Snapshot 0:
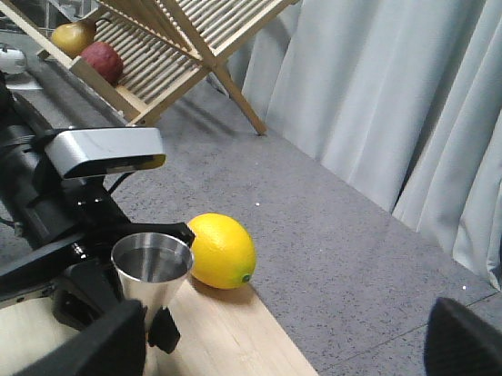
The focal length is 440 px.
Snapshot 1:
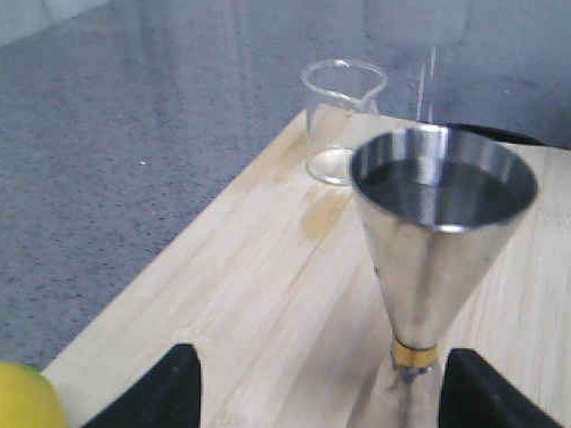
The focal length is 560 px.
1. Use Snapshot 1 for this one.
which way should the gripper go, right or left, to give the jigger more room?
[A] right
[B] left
B
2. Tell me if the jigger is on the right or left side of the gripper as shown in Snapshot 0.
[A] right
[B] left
B
